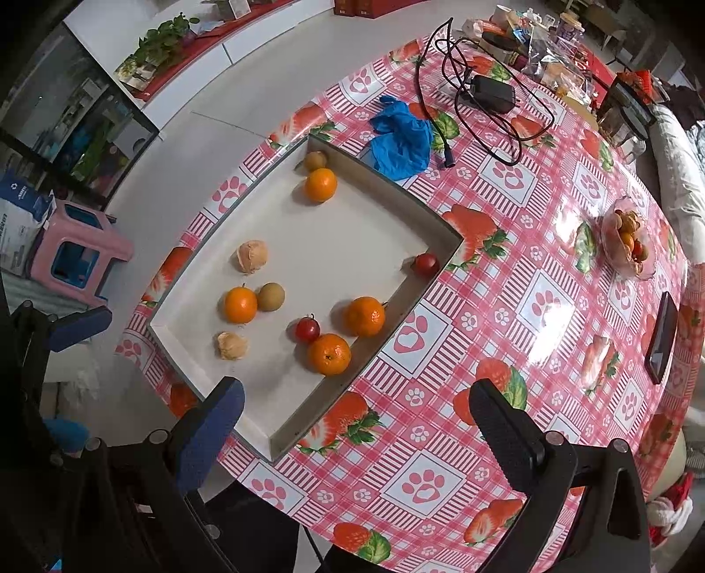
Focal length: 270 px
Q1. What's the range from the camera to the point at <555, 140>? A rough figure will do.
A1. About 292 mm.

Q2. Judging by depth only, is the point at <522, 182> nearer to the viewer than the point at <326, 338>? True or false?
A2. false

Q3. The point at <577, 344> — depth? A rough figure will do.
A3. It's roughly 249 mm from the lens.

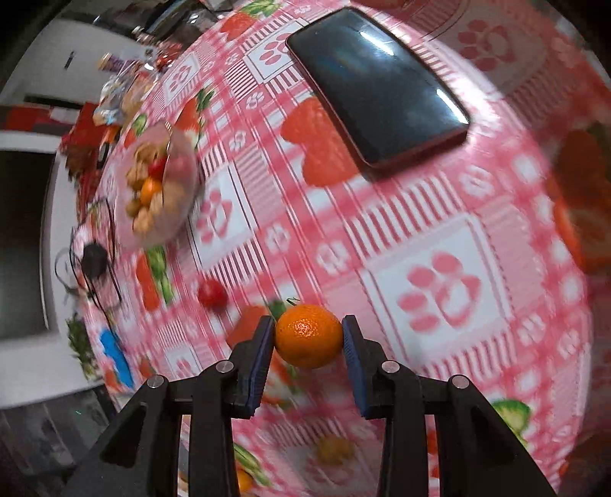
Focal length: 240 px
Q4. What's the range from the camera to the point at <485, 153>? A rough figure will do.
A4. About 99 mm.

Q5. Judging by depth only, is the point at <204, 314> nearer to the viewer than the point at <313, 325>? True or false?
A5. false

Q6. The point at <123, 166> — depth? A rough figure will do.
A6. It's roughly 187 mm from the lens.

